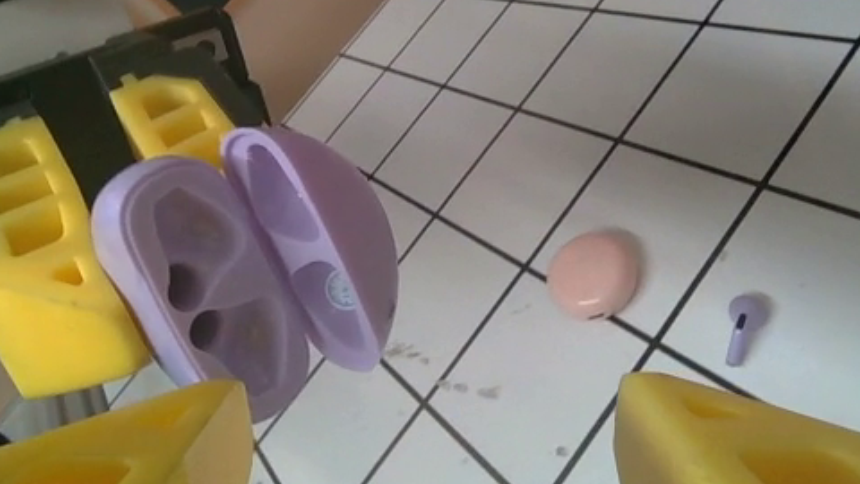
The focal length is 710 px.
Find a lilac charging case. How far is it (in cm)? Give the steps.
Position in the image: (251, 262)
Opposite edges: (140, 320), (381, 206)
Size in pixels = sqrt((381 - 140)**2 + (320 - 206)**2) = 267 px
Real size ~ 4.5 cm
Depth = focal length * real size / size in pixels = 710 * 4.5 / 267 = 12.0 cm
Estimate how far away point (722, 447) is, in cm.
6.9
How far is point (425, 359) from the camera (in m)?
0.434
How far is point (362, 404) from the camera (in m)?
0.444
